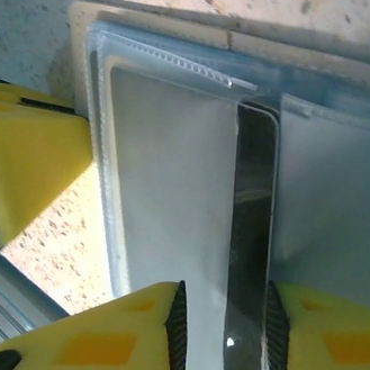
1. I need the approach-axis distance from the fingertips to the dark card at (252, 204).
1.2 centimetres
